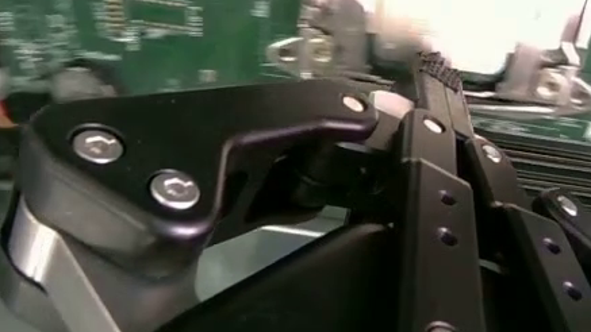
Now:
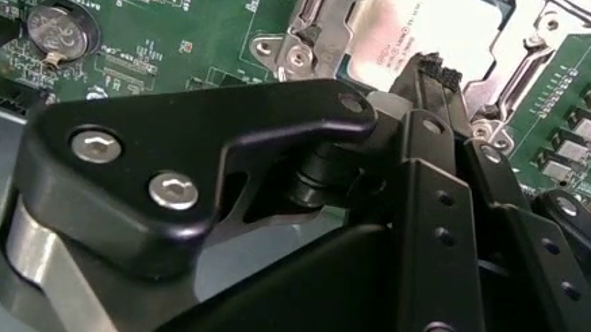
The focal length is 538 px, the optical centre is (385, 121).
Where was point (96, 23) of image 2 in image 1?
[118, 74]
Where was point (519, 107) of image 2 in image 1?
[590, 44]
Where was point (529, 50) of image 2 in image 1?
out of view
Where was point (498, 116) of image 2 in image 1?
[565, 63]
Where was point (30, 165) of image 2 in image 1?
on the gripper
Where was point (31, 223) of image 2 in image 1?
on the gripper
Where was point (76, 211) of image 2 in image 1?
on the gripper
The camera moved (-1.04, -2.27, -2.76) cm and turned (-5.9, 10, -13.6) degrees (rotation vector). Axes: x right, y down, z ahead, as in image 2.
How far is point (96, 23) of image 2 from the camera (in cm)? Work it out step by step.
In image 1: (118, 74)
Lens distortion: small
With the camera's turn undone = (118, 74) rotated by (5.9, -10, 13.6) degrees = (11, -73)
Shift in y = -73 - 23 = -96 px
Pixels from centre = -73 - 121 = -194 px
Depth = (focal length * move down - pixels from centre * move ahead) / shift = (538 * (-2.27) - (-194) * (-2.76)) / (-96) = (-1221.26 - 535.44) / (-96) = -1756.7 / (-96) = 18.3 cm
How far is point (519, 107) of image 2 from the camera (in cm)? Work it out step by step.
In image 1: (590, 44)
Lens distortion: small
With the camera's turn undone = (590, 44) rotated by (5.9, -10, 13.6) degrees = (509, 30)
Shift in y = 30 - 107 = -77 px
Pixels from centre = 30 - 121 = -91 px
Depth = (focal length * move down - pixels from centre * move ahead) / shift = (538 * (-2.27) - (-91) * (-2.76)) / (-77) = (-1221.26 - 251.16) / (-77) = -1472.42 / (-77) = 19.1 cm
